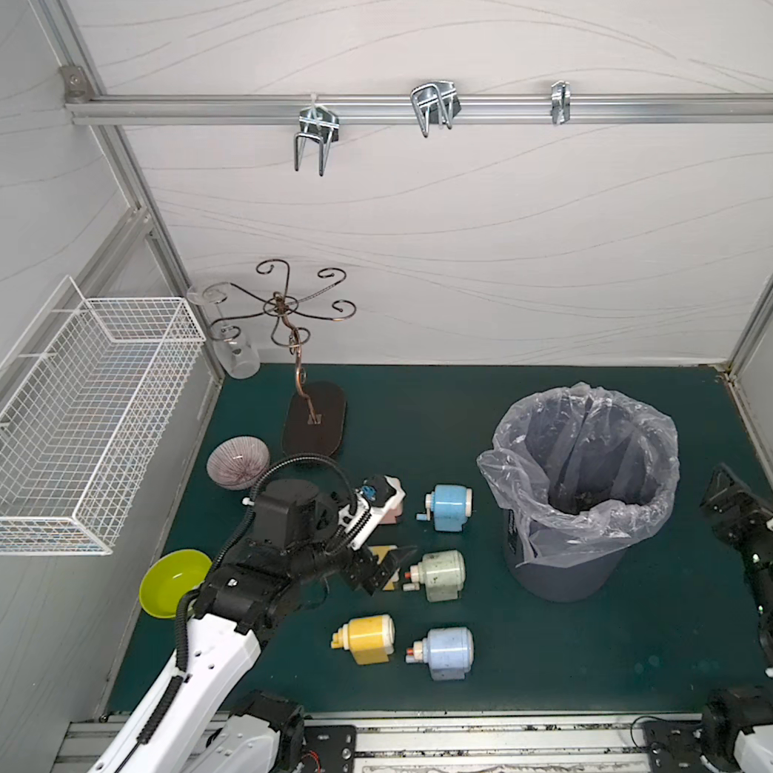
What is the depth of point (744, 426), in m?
1.148
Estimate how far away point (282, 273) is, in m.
0.941
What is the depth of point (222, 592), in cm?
53.7
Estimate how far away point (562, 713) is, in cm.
79.9
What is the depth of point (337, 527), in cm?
64.7
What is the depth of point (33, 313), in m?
0.686
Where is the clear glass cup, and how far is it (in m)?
(238, 357), 1.019 m
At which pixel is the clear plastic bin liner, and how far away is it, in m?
(580, 469), 0.878 m
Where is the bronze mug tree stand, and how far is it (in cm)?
(314, 417), 111.4 cm
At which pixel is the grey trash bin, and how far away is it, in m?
(574, 580), 0.898 m
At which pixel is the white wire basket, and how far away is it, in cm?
(52, 459), 69.4 cm
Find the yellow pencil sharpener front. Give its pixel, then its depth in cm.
(370, 640), 78.1 cm
